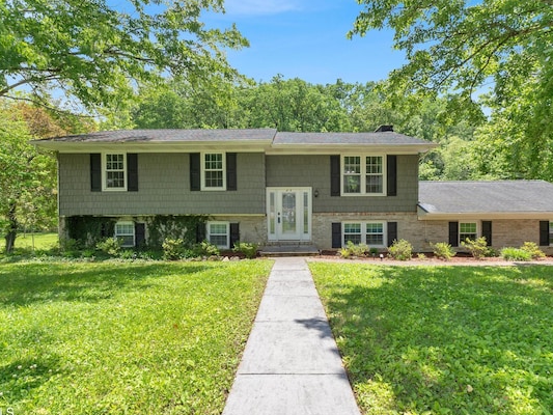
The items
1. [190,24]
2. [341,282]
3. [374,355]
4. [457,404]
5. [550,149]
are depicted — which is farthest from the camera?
[550,149]

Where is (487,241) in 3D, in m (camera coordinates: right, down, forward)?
(8.47, 1.36, 12.51)

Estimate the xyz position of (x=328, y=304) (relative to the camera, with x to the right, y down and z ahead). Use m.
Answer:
(0.91, 1.69, 5.53)

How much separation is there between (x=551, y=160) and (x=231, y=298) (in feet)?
82.5

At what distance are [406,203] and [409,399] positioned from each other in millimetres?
10831

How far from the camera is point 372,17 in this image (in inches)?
341

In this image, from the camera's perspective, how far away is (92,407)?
279 cm

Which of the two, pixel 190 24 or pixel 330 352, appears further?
pixel 190 24

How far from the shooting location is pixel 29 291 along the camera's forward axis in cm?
704

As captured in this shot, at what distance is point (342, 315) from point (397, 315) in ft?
2.75

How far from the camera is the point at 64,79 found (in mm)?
11033

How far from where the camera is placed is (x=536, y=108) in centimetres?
771

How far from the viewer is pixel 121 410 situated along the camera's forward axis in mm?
2747

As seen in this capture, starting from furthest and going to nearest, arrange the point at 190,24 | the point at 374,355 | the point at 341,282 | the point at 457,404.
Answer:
the point at 190,24, the point at 341,282, the point at 374,355, the point at 457,404

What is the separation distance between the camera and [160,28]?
10637mm

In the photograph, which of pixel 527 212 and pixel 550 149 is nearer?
pixel 527 212

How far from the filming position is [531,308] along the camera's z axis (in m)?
5.20

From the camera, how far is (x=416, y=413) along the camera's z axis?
2.61 metres

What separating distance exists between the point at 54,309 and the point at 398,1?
33.4ft

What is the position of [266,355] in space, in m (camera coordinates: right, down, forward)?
(-0.11, 1.70, 3.69)

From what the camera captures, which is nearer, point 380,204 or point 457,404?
point 457,404

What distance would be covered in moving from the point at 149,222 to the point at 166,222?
26.0 inches

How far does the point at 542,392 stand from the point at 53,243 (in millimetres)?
24996
